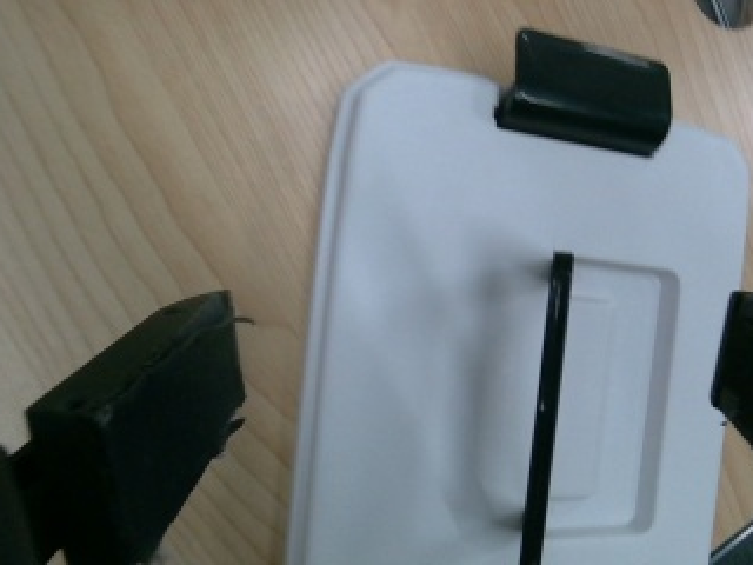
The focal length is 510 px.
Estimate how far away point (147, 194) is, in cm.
18.2
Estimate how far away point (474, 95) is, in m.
0.184
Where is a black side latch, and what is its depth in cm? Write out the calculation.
Position in the image: (587, 97)
Opposite edges: (576, 143), (599, 47)
Span in the image = √((599 - 576)² + (143 - 47)²) = 99 px
True span ≈ 3.5 cm
Depth = focal length · true span / span in the image = 510 · 3.5 / 99 = 18.0 cm
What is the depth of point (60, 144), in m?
0.174
